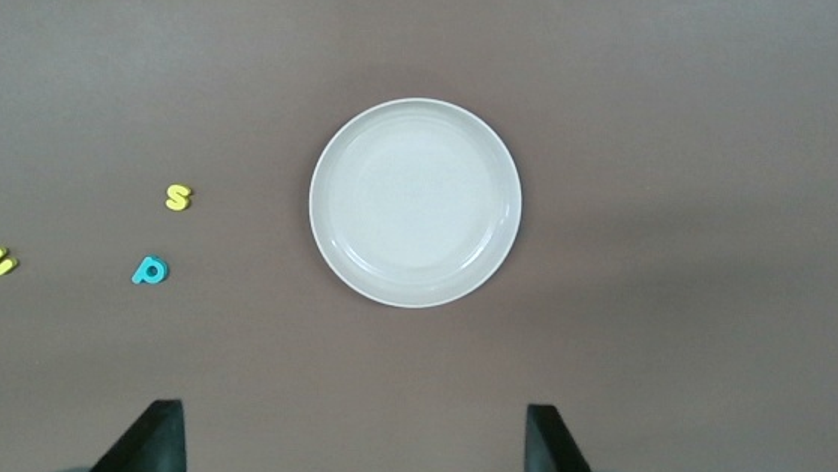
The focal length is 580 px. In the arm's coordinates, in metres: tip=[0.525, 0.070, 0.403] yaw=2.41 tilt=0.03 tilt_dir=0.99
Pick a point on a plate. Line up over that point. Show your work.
Plate: pixel (416, 191)
Going straight down, the gripper lands at: (381, 207)
Gap right in the picture ≈ 0.034 m
Gap up in the picture ≈ 0.014 m
Picture right, in the arm's axes = (cos(yaw), sin(yaw)) = (cos(2.41), sin(2.41)) = (-0.744, 0.668)
Picture up, in the arm's axes = (-sin(yaw), cos(yaw)) = (-0.668, -0.744)
Move = gap right × picture right + gap up × picture up = 0.034 × (-0.744, 0.668) + 0.014 × (-0.668, -0.744) = (-0.035, 0.012) m
Target = tip + move = (0.525, 0.070) + (-0.035, 0.012) = (0.490, 0.082) m
Distance to move = √((-0.035)² + 0.012²) = 0.037 m
Lined up before the move (within 0.02 m)? 0.037 ≥ 0.02, so no
